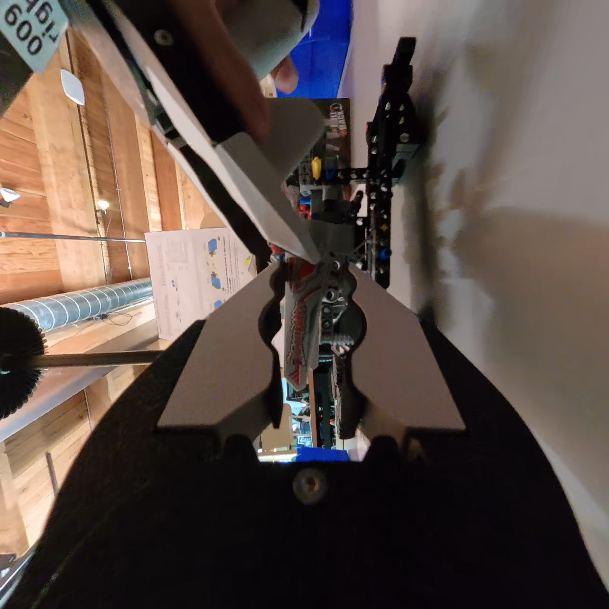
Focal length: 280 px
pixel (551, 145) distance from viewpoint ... 0.077 m
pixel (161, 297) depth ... 0.735 m
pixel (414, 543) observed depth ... 0.044 m
